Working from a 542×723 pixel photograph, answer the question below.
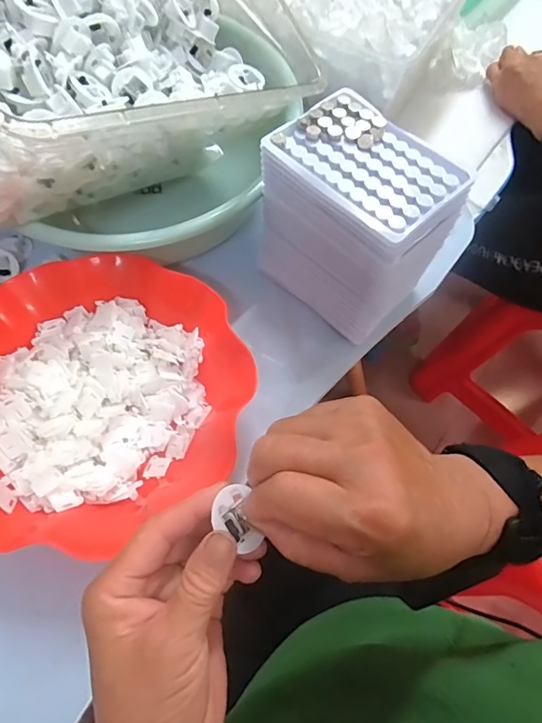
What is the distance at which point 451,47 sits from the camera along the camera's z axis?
2.143 ft

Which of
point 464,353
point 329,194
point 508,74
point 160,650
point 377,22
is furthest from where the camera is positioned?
point 464,353

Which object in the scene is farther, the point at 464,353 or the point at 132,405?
the point at 464,353

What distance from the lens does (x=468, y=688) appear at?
0.23 metres

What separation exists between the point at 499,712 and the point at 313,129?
1.200 ft

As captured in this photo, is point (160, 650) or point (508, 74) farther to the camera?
point (508, 74)

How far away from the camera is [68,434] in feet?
1.15

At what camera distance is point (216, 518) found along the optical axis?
226 mm

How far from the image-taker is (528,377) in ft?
4.26

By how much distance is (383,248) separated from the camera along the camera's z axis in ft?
1.02

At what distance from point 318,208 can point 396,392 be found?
936mm

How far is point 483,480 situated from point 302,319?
0.24 m

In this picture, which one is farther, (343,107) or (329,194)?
(343,107)

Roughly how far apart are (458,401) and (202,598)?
0.97m

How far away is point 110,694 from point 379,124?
387 millimetres

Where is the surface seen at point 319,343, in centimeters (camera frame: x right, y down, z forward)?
(4.5, -1.6, 42.8)

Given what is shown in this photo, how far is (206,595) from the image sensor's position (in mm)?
211

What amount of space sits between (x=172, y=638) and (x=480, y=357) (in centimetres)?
91.0

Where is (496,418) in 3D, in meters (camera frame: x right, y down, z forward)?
(0.486, 0.124, 1.003)

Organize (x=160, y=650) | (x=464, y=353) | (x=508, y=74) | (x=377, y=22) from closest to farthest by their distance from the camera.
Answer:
(x=160, y=650), (x=377, y=22), (x=508, y=74), (x=464, y=353)

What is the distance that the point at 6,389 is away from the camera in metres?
0.35

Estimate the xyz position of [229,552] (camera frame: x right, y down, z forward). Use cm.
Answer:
(-1.9, 8.8, 21.4)

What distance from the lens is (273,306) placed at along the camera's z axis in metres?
0.44
